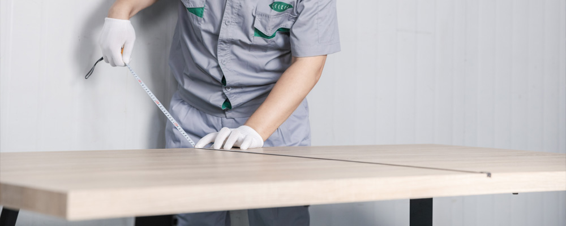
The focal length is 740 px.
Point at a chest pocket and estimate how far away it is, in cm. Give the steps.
Pixel: (271, 31)
Opposite edges: (249, 49), (292, 15)
Apparent size = √((292 - 249)² + (49 - 15)²) = 55 px
Real size ≈ 16.1 cm
Distance = focal length · real size / apparent size = 740 · 16.1 / 55 = 216.6 cm
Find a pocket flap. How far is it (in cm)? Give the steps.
Pixel: (273, 23)
Opposite edges: (253, 24), (294, 21)
Apparent size = √((294 - 253)² + (24 - 21)²) = 41 px
Real size ≈ 11.9 cm
Distance = focal length · real size / apparent size = 740 · 11.9 / 41 = 214.8 cm
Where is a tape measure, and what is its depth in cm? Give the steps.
Pixel: (152, 99)
Opposite edges: (99, 59), (194, 142)
Apparent size = √((194 - 99)² + (142 - 59)²) = 126 px
Real size ≈ 34.2 cm
Distance = focal length · real size / apparent size = 740 · 34.2 / 126 = 200.9 cm
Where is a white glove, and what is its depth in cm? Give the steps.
Pixel: (232, 138)
Opposite edges: (196, 142), (262, 138)
Apparent size = √((262 - 196)² + (142 - 138)²) = 66 px
Real size ≈ 17.0 cm
Distance = focal length · real size / apparent size = 740 · 17.0 / 66 = 190.6 cm
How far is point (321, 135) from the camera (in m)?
2.616
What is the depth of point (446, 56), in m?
2.844
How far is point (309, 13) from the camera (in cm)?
216.4
